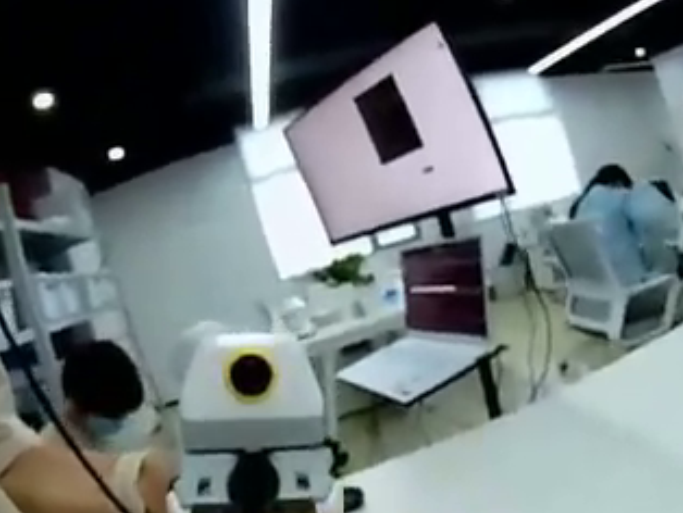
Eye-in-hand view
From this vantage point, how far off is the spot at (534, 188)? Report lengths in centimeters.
509.4

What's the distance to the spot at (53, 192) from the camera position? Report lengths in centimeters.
297.2

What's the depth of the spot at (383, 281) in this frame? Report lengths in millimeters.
2841

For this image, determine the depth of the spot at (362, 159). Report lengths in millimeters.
1049

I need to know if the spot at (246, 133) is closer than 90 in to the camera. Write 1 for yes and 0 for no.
0

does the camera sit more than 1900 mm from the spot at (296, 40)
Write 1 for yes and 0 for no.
1

